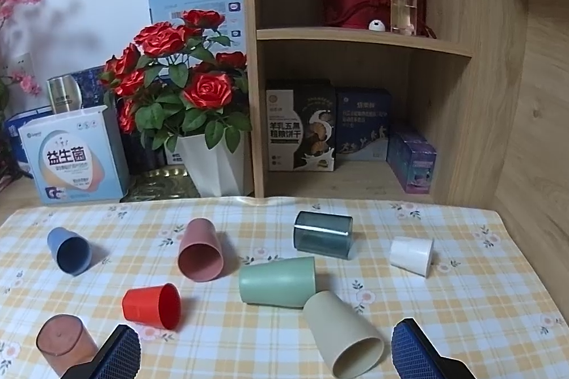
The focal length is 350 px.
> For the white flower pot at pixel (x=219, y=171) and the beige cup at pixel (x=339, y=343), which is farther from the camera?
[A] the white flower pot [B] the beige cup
A
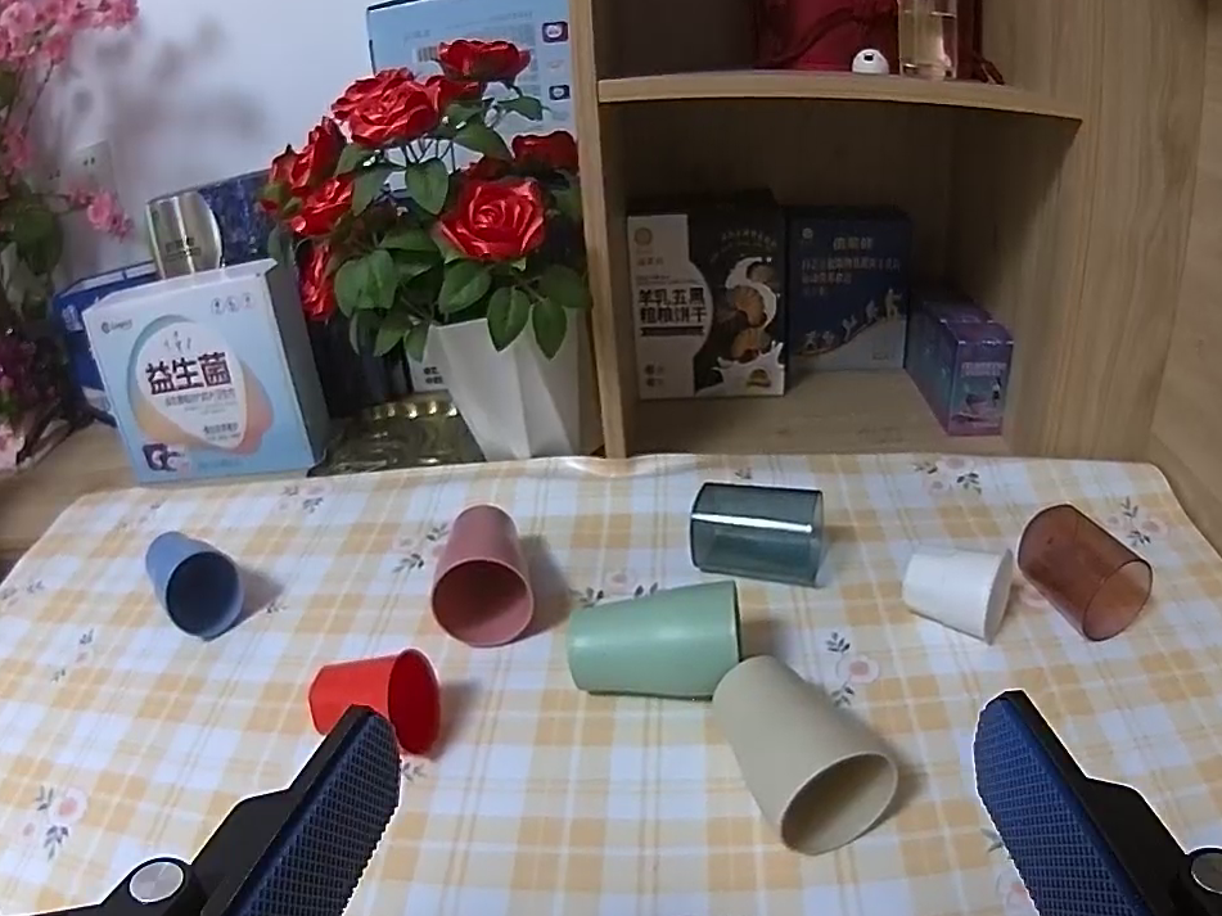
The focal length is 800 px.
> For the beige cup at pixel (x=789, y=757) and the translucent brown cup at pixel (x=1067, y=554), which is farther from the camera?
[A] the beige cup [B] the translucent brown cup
B
